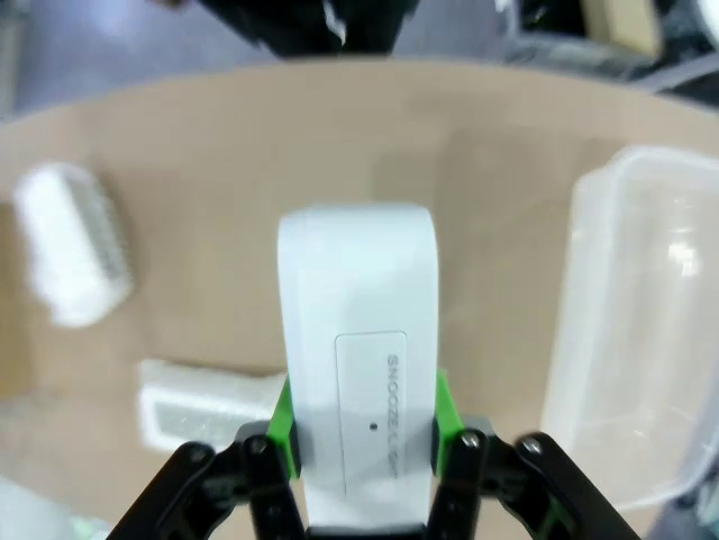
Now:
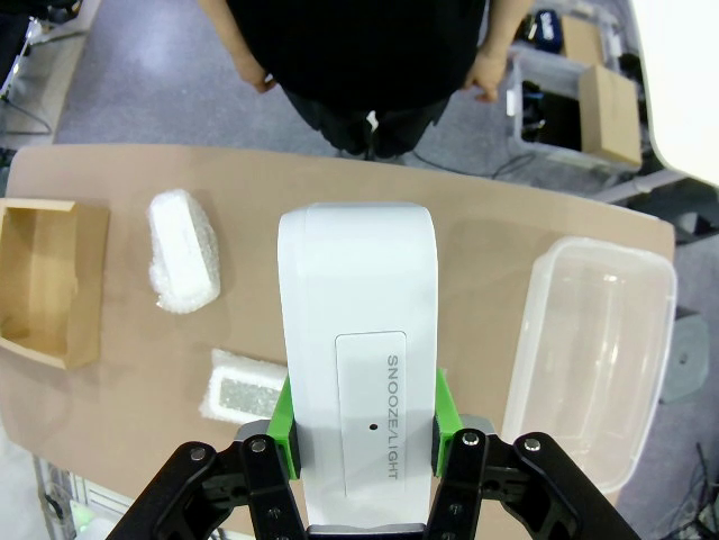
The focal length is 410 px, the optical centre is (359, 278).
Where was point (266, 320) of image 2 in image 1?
[200, 312]
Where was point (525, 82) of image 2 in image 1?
out of view
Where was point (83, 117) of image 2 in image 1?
[33, 96]
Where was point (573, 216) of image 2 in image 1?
[620, 114]
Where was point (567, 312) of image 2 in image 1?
[624, 253]
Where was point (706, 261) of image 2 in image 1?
out of view
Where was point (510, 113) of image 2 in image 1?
[500, 9]
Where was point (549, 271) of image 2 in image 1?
[611, 204]
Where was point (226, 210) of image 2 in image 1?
[125, 172]
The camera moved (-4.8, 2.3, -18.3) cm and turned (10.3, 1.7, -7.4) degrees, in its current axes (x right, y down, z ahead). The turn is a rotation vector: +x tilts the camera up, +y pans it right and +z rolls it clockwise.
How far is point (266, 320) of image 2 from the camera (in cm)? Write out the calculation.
In image 1: (200, 312)
Lens distortion: too large to triangulate
Depth ≈ 55.2 cm
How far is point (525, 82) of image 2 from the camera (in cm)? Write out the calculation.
In image 1: out of view, so can't triangulate
Depth ≈ 131.4 cm
